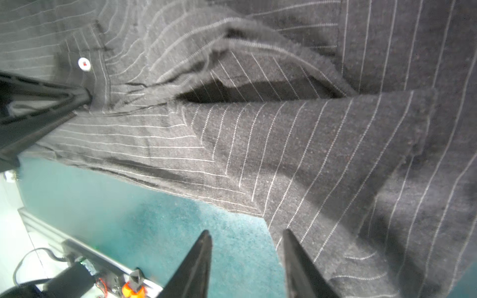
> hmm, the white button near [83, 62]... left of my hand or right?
left
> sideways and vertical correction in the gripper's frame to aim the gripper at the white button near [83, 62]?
left 195 millimeters / up 80 millimeters
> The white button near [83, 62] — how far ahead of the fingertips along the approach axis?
171 millimeters
